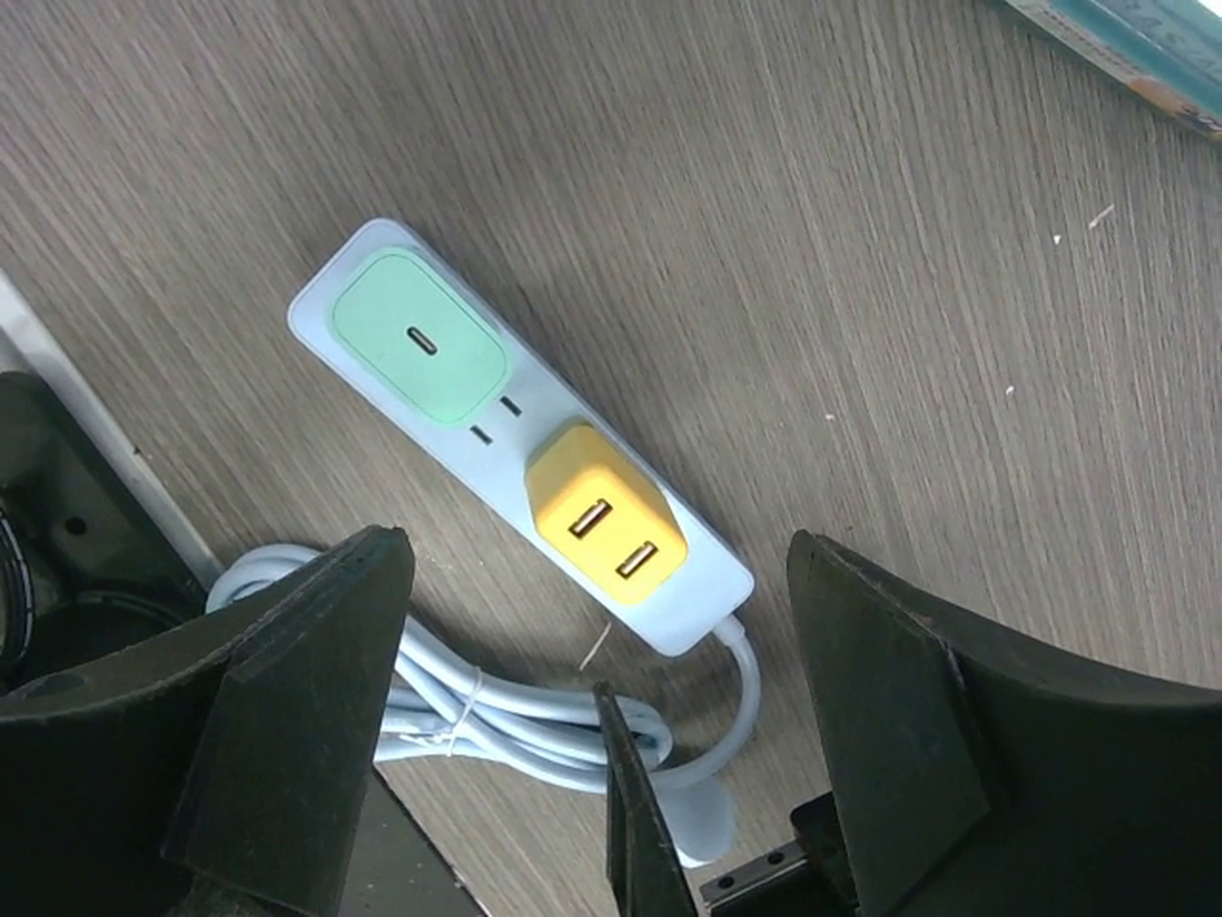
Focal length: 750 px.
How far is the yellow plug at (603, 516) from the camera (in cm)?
21.2
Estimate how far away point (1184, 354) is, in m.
0.290
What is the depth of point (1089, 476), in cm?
30.3
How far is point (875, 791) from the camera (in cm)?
10.4
